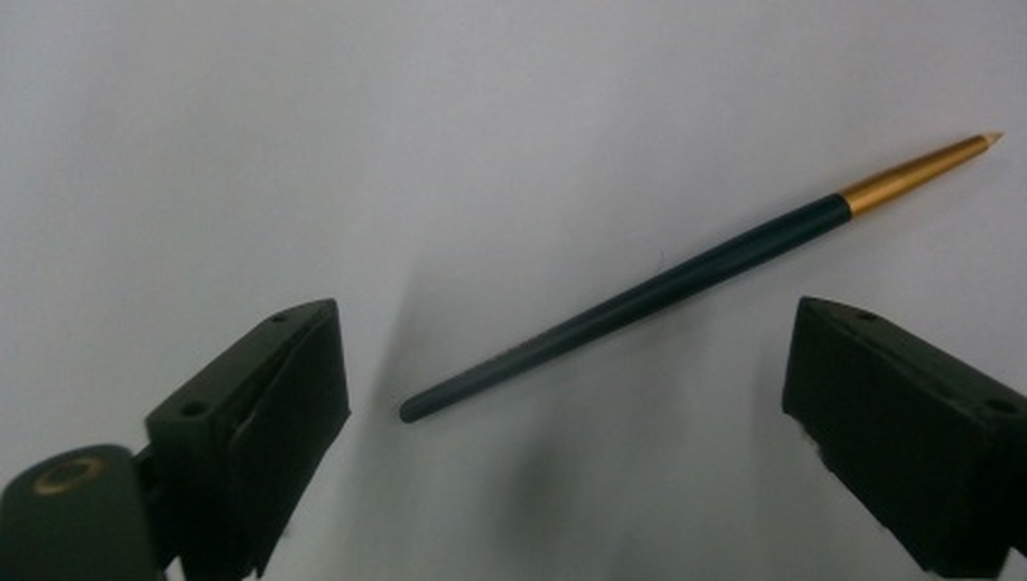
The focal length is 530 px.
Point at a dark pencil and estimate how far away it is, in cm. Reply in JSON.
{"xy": [790, 231], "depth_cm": 12.1}
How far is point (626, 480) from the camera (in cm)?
12.3
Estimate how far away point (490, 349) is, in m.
0.125
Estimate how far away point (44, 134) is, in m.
0.131
